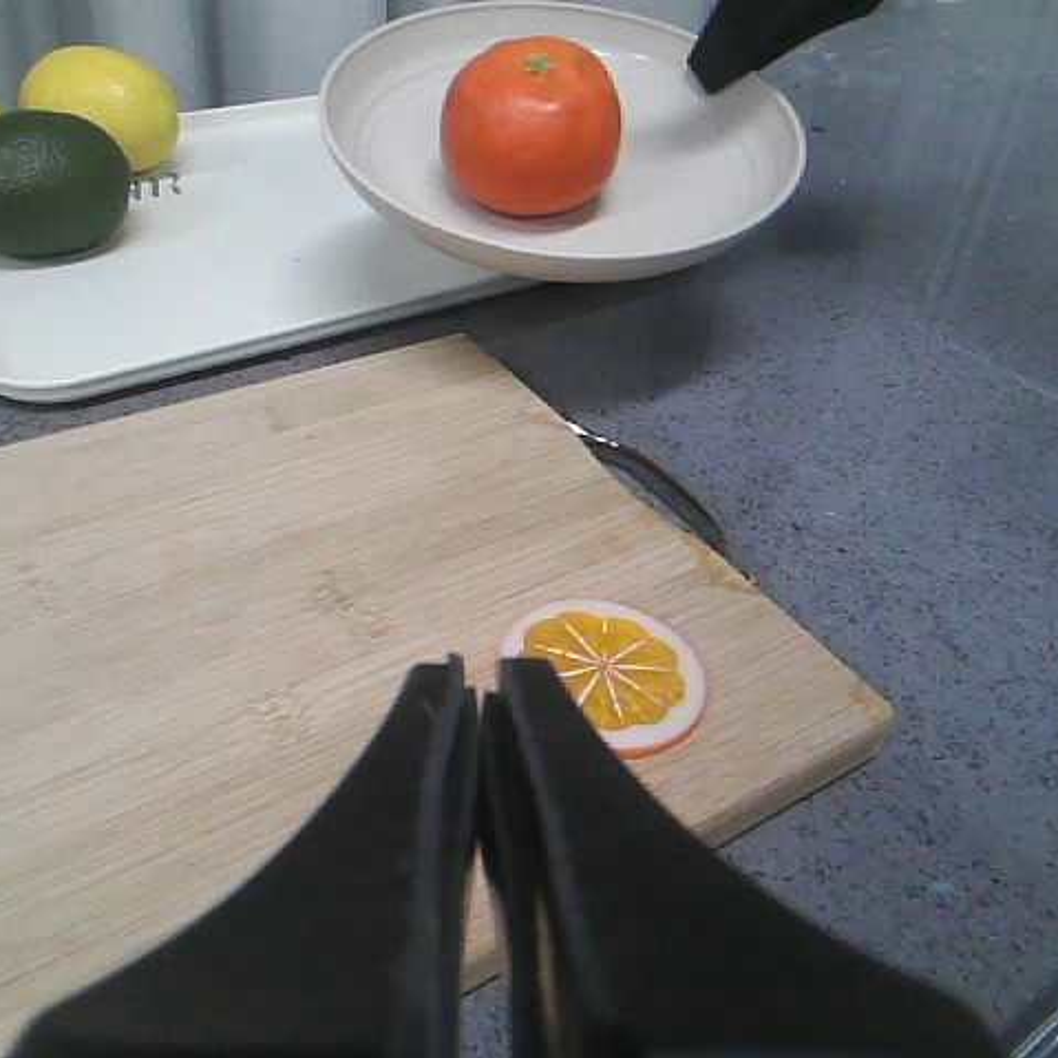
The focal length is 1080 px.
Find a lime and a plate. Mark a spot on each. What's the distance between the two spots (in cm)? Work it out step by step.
Lime: pixel (32, 186), depth ≈ 48.0 cm
Plate: pixel (710, 164), depth ≈ 47.2 cm
Gap across the image ≈ 29.7 cm
Depth gap = 48.0 − 47.2 = 0.8 cm
Total distance = √(gap across the image² + depth gap²) = √(29.7² + 0.8²) = 29.7 cm
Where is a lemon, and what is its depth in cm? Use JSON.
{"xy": [107, 87], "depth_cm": 55.8}
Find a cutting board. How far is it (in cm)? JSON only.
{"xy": [87, 661], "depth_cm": 30.4}
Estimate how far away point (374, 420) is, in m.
0.407
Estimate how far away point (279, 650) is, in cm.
31.2
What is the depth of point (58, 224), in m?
0.494
